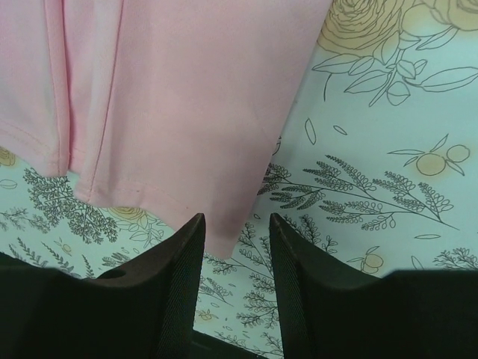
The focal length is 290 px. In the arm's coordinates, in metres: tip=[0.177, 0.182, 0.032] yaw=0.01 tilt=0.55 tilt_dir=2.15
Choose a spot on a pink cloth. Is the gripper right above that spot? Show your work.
Pink cloth: at (161, 99)
Going straight down, the gripper lands at: (247, 203)
Offset right in the picture ≈ -0.048 m
Offset up in the picture ≈ 0.055 m
Picture right, in the arm's axes = (cos(yaw), sin(yaw)) = (cos(0.01), sin(0.01)) = (1.000, 0.010)
Picture up, in the arm's axes = (-sin(yaw), cos(yaw)) = (-0.010, 1.000)
Move = offset right × picture right + offset up × picture up = -0.048 × (1.000, 0.010) + 0.055 × (-0.010, 1.000) = (-0.049, 0.055) m
Target = tip + move = (0.177, 0.182) + (-0.049, 0.055) = (0.128, 0.237) m
Distance to move = √((-0.049)² + 0.055²) = 0.074 m
Lined up (within 0.02 m)? 0.074 ≥ 0.02, so no
